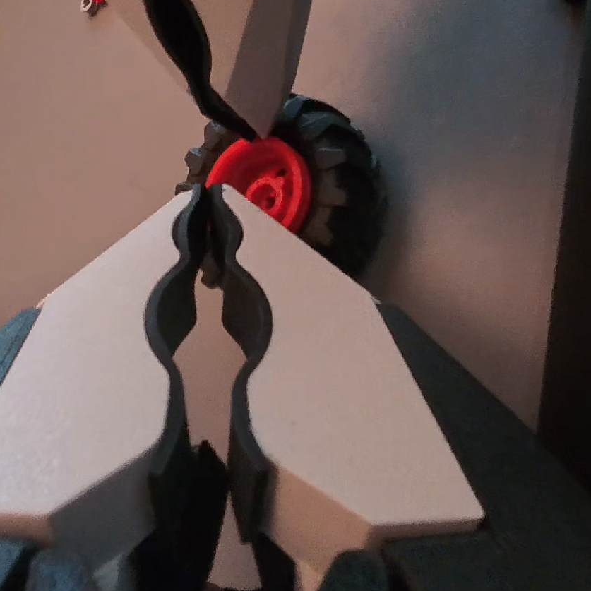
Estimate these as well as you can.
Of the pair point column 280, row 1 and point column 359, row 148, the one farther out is point column 359, row 148.
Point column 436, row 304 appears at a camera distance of 144 millimetres.
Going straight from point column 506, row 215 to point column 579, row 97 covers 28 millimetres.
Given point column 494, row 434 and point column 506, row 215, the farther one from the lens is point column 506, row 215.
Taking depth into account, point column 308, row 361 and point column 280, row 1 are 60 millimetres apart.
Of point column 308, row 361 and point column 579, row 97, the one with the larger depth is point column 579, row 97.
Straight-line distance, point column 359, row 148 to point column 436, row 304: 42 millimetres.
